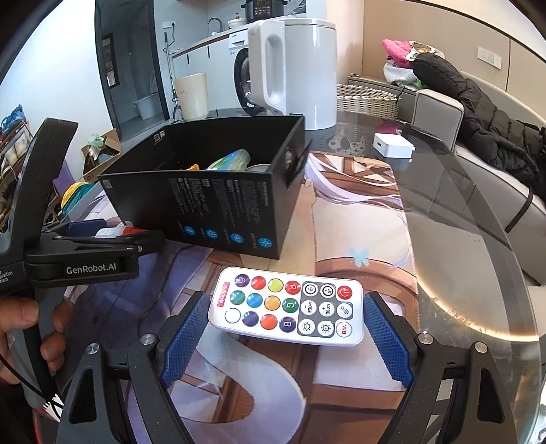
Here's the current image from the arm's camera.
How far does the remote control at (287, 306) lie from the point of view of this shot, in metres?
around 0.110m
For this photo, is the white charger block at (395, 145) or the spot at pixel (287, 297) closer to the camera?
the spot at pixel (287, 297)
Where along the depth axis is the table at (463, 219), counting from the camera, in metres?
around 0.184m
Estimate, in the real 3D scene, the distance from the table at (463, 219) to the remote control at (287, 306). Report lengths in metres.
around 0.237m
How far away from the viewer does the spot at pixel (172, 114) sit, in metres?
around 2.114m
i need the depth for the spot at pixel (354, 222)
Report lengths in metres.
around 0.185m
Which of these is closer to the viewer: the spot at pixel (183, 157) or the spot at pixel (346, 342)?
the spot at pixel (346, 342)
